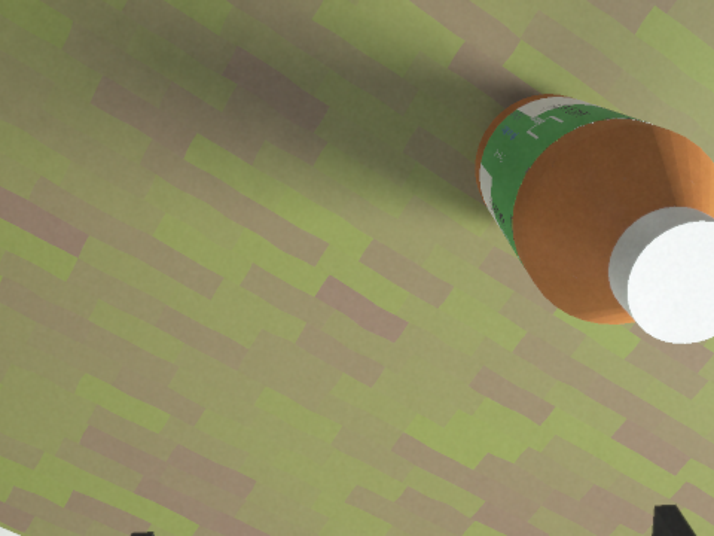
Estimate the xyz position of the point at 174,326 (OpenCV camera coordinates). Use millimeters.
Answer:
(-85, 28, 310)

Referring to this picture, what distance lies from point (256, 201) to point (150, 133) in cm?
5.2

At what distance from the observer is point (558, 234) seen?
0.567ft

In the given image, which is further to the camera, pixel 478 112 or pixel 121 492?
pixel 121 492

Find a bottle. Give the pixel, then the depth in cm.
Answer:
(616, 218), 15.9 cm

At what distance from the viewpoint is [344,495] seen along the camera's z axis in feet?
1.117

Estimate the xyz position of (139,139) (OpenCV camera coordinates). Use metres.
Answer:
(-0.092, -0.055, 0.281)

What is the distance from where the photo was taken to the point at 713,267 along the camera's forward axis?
5.57 inches

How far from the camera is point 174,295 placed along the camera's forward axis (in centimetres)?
30.5

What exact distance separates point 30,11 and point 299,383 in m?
0.195

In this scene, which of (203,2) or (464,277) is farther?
(464,277)

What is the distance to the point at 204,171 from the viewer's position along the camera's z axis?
285mm

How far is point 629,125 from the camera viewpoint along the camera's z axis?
0.174 metres

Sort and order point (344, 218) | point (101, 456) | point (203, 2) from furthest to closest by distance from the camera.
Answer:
point (101, 456)
point (344, 218)
point (203, 2)

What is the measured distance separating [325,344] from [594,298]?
16.2 cm

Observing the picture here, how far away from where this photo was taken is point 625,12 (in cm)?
25.6

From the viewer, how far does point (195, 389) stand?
12.66 inches

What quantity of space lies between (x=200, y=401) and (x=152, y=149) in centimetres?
12.4
